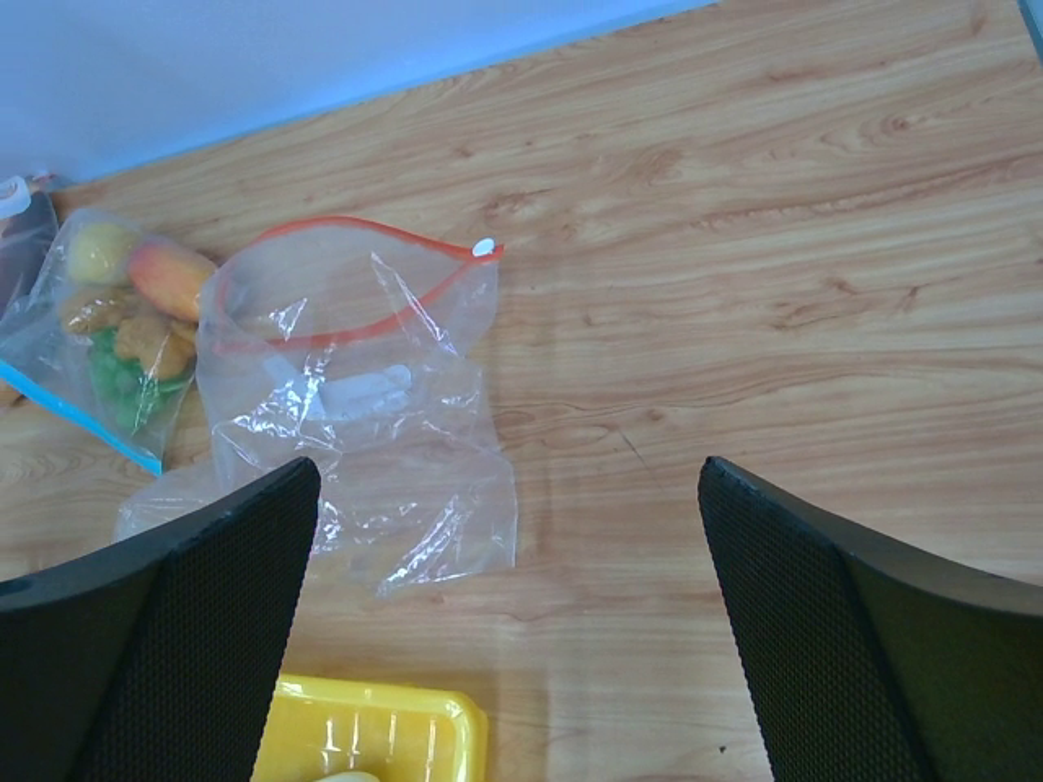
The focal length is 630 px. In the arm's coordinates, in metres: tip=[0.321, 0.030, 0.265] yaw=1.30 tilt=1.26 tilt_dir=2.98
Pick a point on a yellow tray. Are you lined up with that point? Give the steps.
Yellow tray: at (403, 733)
Spot straight below the gripper: (646, 574)
Offset right in the image ≈ -0.152 m
Offset up in the image ≈ -0.090 m
Image right, in the arm's axes = (cos(yaw), sin(yaw)) = (cos(1.30), sin(1.30)) = (0.267, 0.964)
Image up, in the arm's axes = (-sin(yaw), cos(yaw)) = (-0.964, 0.267)
Move = offset right * image right + offset up * image up = -0.152 * (0.267, 0.964) + (-0.090) * (-0.964, 0.267) = (0.046, -0.171) m
New position = tip + move = (0.321, 0.030) + (0.046, -0.171) = (0.367, -0.141) m
Length of the move = sqrt(0.046^2 + (-0.171)^2) = 0.177 m
Lined up (within 0.02 m)? 0.177 >= 0.02, so no
